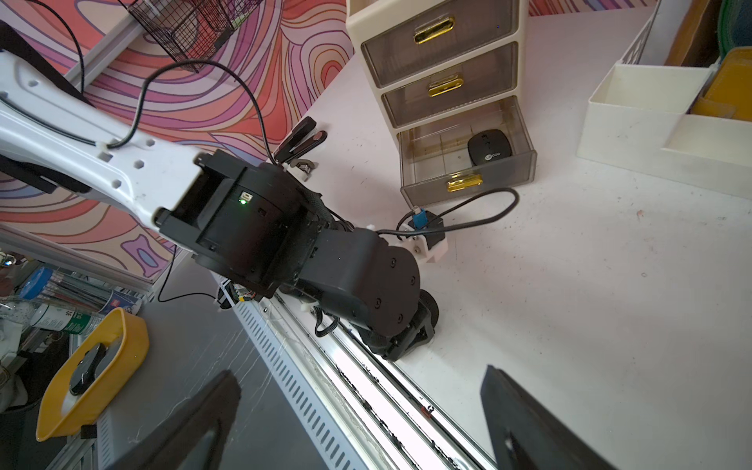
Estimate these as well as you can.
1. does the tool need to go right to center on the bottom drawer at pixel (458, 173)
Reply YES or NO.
YES.
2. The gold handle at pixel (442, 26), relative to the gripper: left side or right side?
Right.
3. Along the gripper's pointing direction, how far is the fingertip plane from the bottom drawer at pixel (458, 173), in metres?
Approximately 0.333 m.
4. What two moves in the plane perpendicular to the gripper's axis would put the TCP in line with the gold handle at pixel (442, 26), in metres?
0.097 m right and 0.158 m up.
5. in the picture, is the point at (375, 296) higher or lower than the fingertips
Higher.
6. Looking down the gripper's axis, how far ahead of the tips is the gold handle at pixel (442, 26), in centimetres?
Approximately 34.4 cm.
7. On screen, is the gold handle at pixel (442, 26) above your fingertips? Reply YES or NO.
YES.
